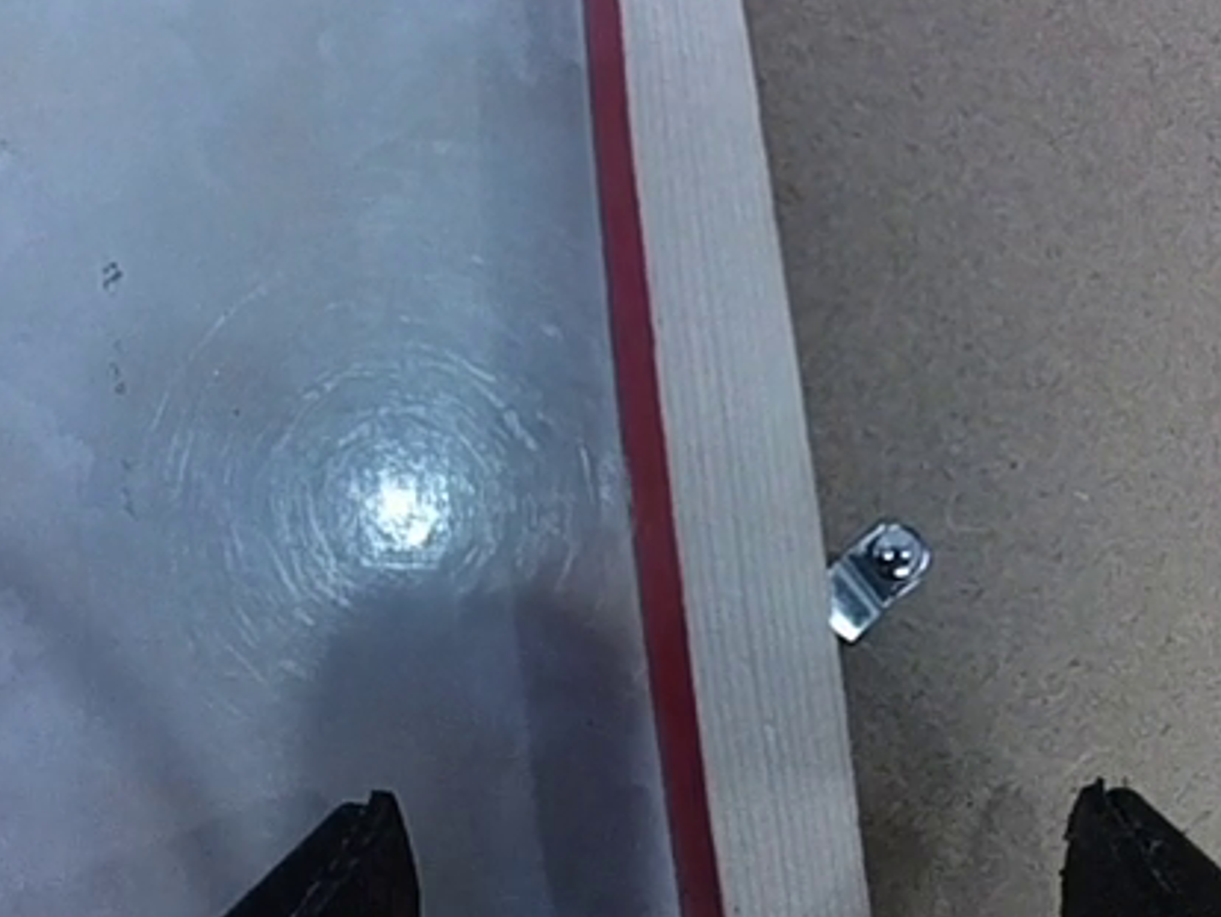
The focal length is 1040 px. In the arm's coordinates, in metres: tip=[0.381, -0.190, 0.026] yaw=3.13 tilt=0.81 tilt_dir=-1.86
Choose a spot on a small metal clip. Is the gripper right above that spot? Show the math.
Small metal clip: at (877, 579)
Where the gripper would land: (732, 855)
Gap right in the image ≈ 0.020 m
Gap up in the image ≈ 0.029 m
Image right, in the arm's axes = (cos(yaw), sin(yaw)) = (cos(3.13), sin(3.13)) = (-1.000, 0.012)
Image up, in the arm's axes = (-sin(yaw), cos(yaw)) = (-0.012, -1.000)
Move = gap right * image right + gap up * image up = 0.020 * (-1.000, 0.012) + 0.029 * (-0.012, -1.000) = (-0.020, -0.029) m
Target = tip + move = (0.381, -0.190) + (-0.020, -0.029) = (0.361, -0.219) m
Length of the move = sqrt((-0.020)^2 + (-0.029)^2) = 0.035 m
Lined up (within 0.02 m)? 0.035 >= 0.02, so no
